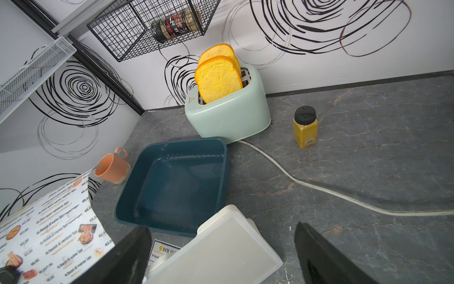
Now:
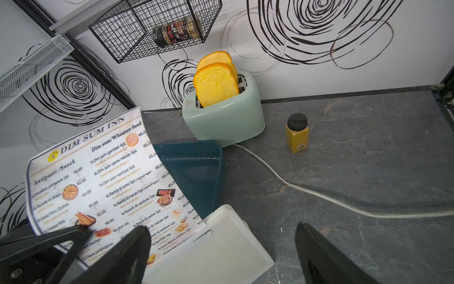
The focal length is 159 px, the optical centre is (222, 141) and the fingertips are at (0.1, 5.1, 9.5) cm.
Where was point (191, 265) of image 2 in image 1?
[196, 267]
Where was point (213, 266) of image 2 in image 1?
[219, 267]
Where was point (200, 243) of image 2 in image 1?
[205, 244]
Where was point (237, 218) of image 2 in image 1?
[242, 218]
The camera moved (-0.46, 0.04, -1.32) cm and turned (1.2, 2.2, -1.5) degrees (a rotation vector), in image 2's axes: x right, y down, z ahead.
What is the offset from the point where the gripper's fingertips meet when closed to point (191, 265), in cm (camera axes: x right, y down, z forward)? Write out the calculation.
In image 1: (196, 267)
Lens distortion: small
With the camera's turn undone = (196, 267) rotated by (-1.2, -2.2, 1.5) degrees = (186, 273)
Parallax in y = 273 - 265 = 8 px, too small to triangulate
Depth by eye ≈ 23.8 cm
Right of the camera ≈ -4.6 cm
Down from the camera ≈ 17.4 cm
From the fingertips = (right, down, depth) - fingertips = (-4.6, 17.4, 23.8) - (0.1, 5.1, 9.5) = (-4.7, 12.3, 14.3) cm
Between the fingers? no
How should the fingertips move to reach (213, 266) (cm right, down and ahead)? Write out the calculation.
In image 1: (219, 267)
Lens distortion: small
With the camera's turn undone = (219, 267) rotated by (-1.2, -2.2, 1.5) degrees = (209, 273)
Parallax in y = 273 - 266 = 7 px, too small to triangulate
Depth by eye ≈ 25.7 cm
Right of the camera ≈ -1.5 cm
Down from the camera ≈ 18.8 cm
From the fingertips = (right, down, depth) - fingertips = (-1.5, 18.8, 25.7) - (0.1, 5.1, 9.5) = (-1.6, 13.7, 16.2) cm
Between the fingers? no
